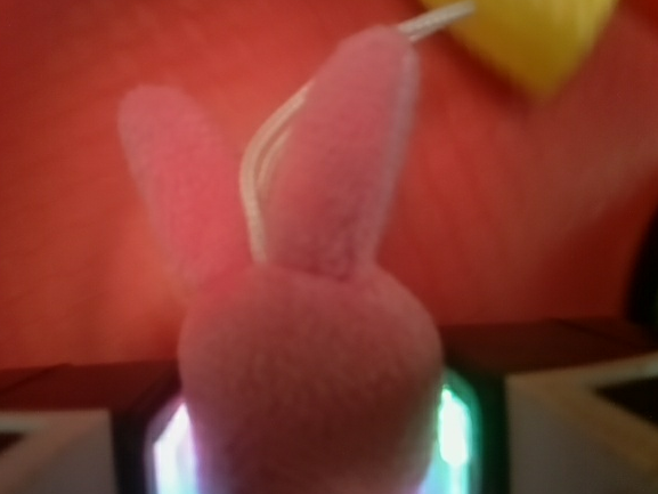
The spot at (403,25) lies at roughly 0.08 m from the camera.
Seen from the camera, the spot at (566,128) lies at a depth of 0.08 m.
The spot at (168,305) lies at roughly 0.08 m from the camera.
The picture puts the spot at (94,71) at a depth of 0.08 m.
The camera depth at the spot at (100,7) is 0.08 m.
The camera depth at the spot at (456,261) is 0.08 m.
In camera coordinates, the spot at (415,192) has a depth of 0.08 m.
